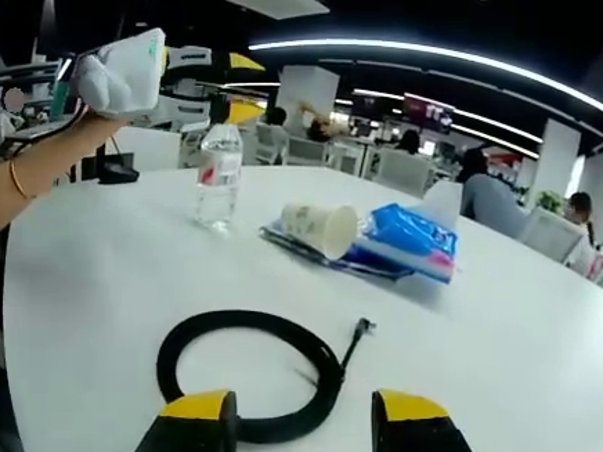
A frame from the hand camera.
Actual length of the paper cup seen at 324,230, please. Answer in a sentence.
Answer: Based on the photo, the length of the paper cup seen at 324,230 is estimated at 98 millimetres.
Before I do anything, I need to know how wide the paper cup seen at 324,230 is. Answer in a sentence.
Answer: Measured across, the paper cup seen at 324,230 comes to 56 millimetres.
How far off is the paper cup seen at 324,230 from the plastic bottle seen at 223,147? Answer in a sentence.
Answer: A straight line from the plastic bottle seen at 223,147 to the paper cup seen at 324,230 would be 182 millimetres long.
